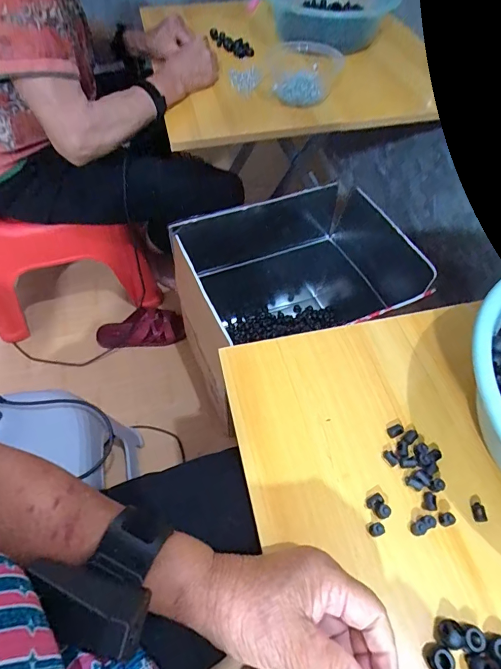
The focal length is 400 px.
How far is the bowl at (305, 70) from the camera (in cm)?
77.5
